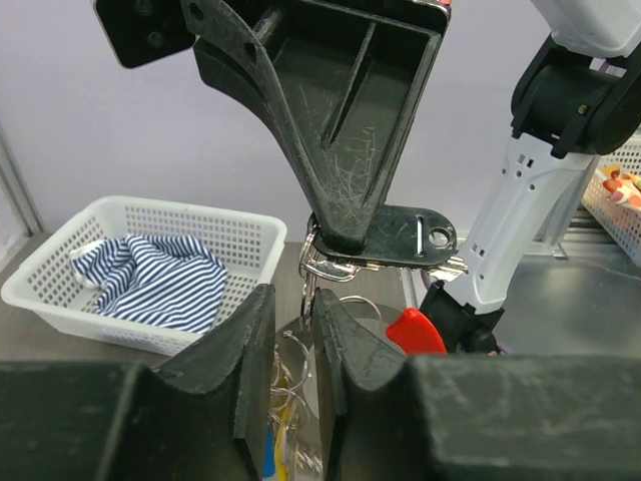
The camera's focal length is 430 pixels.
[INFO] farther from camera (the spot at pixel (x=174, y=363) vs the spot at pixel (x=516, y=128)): The spot at pixel (x=516, y=128)
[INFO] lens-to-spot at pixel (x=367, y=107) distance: 15 centimetres
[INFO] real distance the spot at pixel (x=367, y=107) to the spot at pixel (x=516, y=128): 33 centimetres
